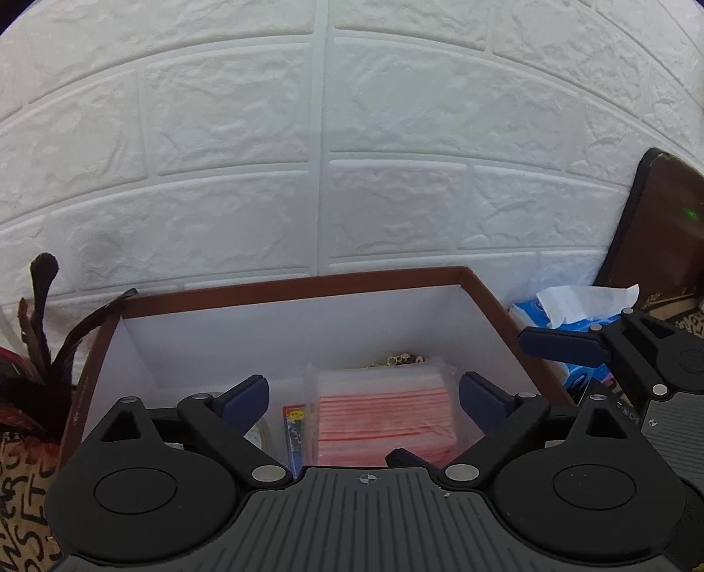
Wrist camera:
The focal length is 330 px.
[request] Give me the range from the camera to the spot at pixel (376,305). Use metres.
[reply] Maybe 0.260m.
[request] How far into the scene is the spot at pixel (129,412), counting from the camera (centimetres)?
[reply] Estimated at 7.8cm.
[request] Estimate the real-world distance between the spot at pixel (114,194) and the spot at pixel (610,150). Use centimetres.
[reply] My estimate is 39.2cm.
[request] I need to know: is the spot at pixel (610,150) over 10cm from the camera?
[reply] yes
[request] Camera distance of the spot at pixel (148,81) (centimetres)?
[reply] Estimated at 11.9cm.
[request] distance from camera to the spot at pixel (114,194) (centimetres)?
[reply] Its depth is about 15.3cm.
